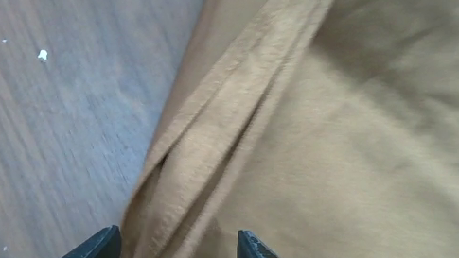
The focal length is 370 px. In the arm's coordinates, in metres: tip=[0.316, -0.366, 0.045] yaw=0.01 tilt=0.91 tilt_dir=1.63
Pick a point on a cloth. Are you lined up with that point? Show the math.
Cloth: pixel (327, 123)
Going straight down, the gripper lands at: (180, 237)
Error right in the picture ≈ 0.071 m
Error up in the picture ≈ 0.053 m
Picture right, in the arm's axes = (cos(yaw), sin(yaw)) = (cos(0.01), sin(0.01)) = (1.000, 0.010)
Picture up, in the arm's axes = (-sin(yaw), cos(yaw)) = (-0.010, 1.000)
Move = error right × picture right + error up × picture up = 0.071 × (1.000, 0.010) + 0.053 × (-0.010, 1.000) = (0.070, 0.054) m
Target = tip + move = (0.316, -0.366) + (0.070, 0.054) = (0.386, -0.312) m
Distance to move = √(0.070² + 0.054²) = 0.088 m
Lined up (within 0.02 m)? 0.088 ≥ 0.02, so no
